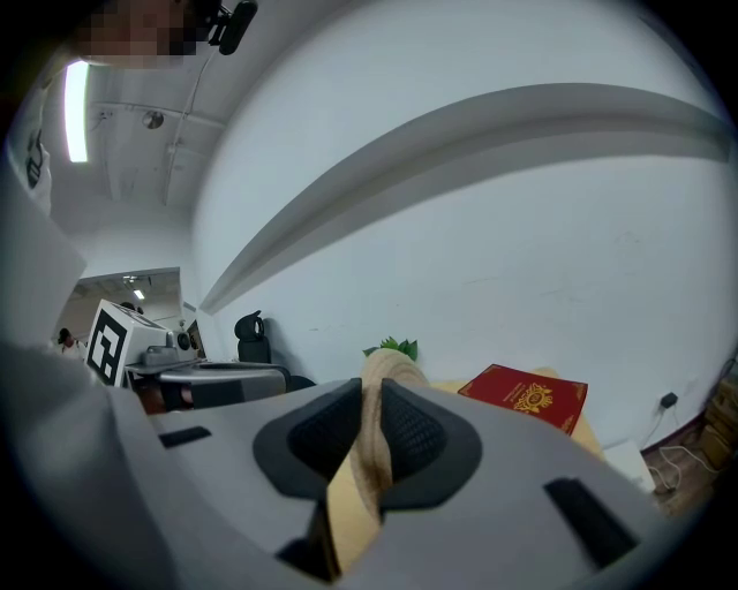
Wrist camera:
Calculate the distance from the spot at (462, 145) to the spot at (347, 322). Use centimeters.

Around 76.2cm.

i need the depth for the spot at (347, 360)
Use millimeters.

I'd estimate 749mm.

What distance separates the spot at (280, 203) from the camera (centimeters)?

Roughly 59.1cm.

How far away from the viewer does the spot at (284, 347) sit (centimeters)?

I'd estimate 99.8cm.

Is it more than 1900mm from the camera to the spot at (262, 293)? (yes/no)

no

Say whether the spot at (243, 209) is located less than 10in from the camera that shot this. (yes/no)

no

